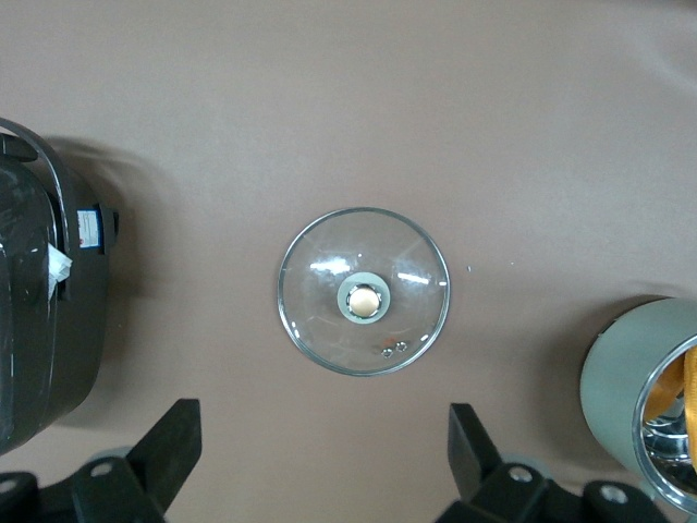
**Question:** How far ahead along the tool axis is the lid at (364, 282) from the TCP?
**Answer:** About 38.5 centimetres, forward only.

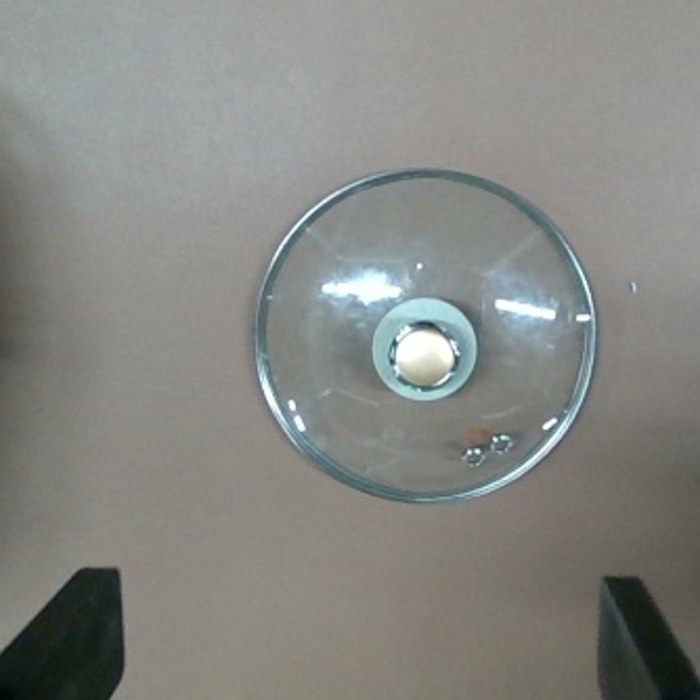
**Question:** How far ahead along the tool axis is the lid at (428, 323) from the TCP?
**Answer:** About 36.6 centimetres, forward only.

